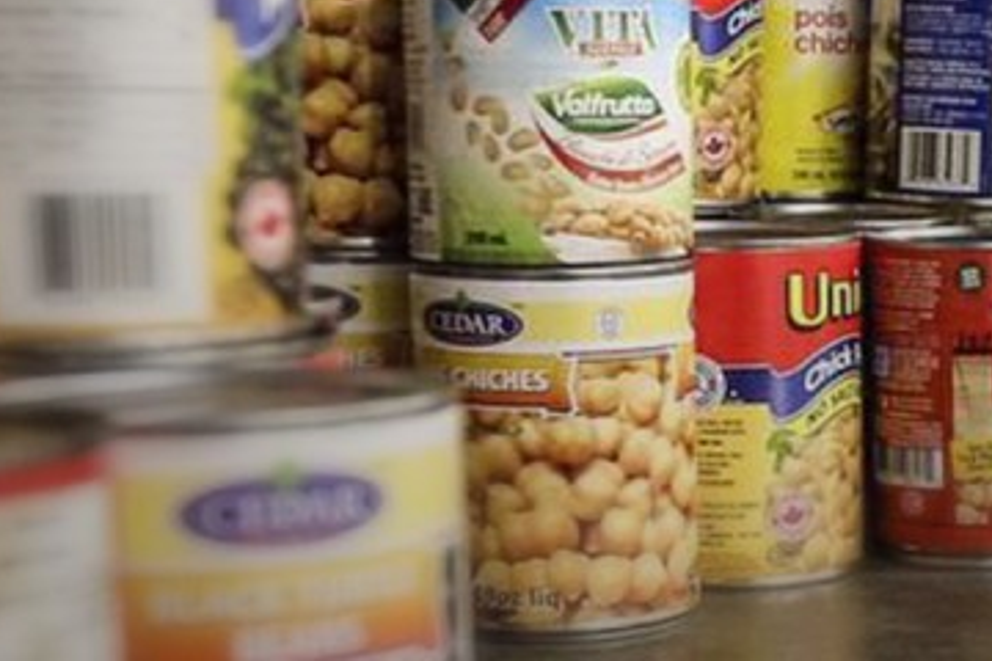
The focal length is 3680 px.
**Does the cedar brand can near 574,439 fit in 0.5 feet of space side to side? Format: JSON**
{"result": true}

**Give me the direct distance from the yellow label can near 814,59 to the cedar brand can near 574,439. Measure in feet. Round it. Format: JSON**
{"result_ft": 1}

